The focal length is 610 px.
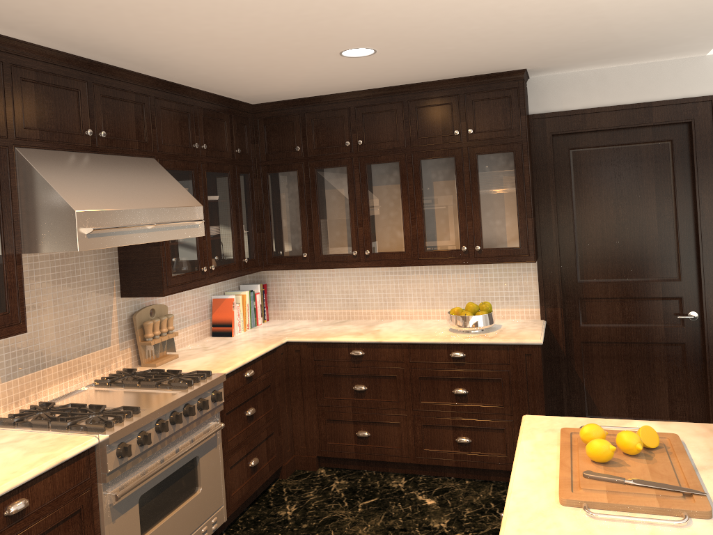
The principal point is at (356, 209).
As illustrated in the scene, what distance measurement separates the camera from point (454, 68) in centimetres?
381

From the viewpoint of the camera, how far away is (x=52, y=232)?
2.56 metres

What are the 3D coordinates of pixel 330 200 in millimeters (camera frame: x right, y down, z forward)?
(-189, -66, 4445)

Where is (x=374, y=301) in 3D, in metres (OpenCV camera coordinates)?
(0.13, 0.70, 4.67)

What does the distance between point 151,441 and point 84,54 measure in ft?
5.98

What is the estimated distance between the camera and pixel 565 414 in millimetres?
4235

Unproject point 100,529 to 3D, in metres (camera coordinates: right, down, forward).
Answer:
(-1.05, 1.32, 2.53)

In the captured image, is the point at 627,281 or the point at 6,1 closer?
the point at 6,1

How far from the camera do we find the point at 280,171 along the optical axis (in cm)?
457

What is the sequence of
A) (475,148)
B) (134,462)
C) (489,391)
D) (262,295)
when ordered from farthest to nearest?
(262,295), (475,148), (489,391), (134,462)

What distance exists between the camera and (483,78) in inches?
160

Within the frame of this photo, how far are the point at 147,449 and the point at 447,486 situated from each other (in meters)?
1.96

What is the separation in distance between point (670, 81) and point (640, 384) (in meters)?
2.03

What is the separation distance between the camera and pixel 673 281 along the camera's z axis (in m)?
4.07

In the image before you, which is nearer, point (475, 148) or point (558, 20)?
point (558, 20)

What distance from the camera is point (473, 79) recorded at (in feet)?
13.4

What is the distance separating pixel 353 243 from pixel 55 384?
6.81 feet

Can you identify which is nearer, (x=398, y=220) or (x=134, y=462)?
(x=134, y=462)

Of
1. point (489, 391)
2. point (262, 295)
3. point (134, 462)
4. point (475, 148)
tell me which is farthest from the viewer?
point (262, 295)

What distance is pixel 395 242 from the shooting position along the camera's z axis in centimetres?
429

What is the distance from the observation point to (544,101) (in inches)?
167

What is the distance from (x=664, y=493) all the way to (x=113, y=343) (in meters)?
2.88

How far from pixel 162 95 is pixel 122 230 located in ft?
3.68
